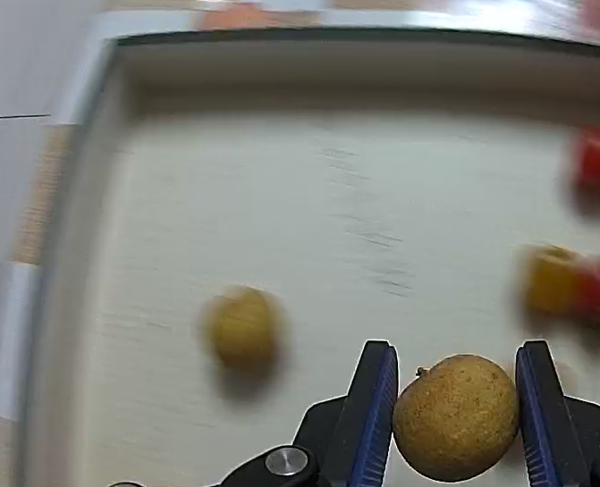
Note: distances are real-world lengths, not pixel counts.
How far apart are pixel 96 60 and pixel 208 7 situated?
0.202 ft

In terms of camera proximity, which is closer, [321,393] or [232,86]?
[321,393]

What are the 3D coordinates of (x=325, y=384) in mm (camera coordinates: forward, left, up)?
(180, -7, -47)

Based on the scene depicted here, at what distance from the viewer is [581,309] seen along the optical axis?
161 millimetres

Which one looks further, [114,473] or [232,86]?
[232,86]

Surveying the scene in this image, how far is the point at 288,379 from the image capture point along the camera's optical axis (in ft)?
0.601

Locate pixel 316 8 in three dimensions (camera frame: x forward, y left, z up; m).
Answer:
(0.239, -0.003, 0.107)

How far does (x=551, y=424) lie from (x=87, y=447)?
0.176 metres

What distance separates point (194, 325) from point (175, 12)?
152 mm

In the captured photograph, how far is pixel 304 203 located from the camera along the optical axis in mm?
202

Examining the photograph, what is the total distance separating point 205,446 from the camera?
0.183 m

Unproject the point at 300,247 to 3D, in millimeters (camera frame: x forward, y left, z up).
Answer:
(197, 0, -1)

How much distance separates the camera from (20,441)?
167mm

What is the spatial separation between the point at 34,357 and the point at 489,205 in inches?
6.76

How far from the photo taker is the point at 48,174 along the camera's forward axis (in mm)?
235

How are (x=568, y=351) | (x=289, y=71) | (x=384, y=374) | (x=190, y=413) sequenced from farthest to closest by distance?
(x=289, y=71), (x=190, y=413), (x=568, y=351), (x=384, y=374)

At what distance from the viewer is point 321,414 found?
97 mm

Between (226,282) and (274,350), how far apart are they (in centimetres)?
3.7

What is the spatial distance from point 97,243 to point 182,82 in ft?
0.247

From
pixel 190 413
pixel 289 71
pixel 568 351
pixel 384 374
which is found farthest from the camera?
pixel 289 71

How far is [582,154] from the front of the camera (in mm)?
171

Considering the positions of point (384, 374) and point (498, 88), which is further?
point (498, 88)

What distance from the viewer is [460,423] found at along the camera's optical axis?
0.096 metres
